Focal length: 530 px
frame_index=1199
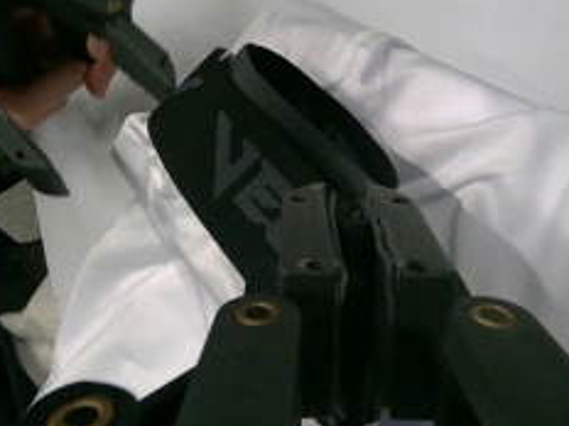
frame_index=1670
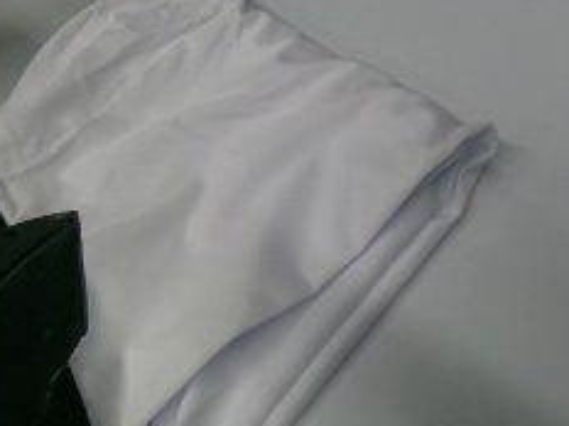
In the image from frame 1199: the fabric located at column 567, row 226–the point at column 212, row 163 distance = 104 mm.
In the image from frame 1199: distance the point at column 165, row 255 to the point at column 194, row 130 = 82 mm.
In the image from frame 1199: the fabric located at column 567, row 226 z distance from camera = 151 mm.
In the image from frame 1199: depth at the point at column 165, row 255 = 231 mm.
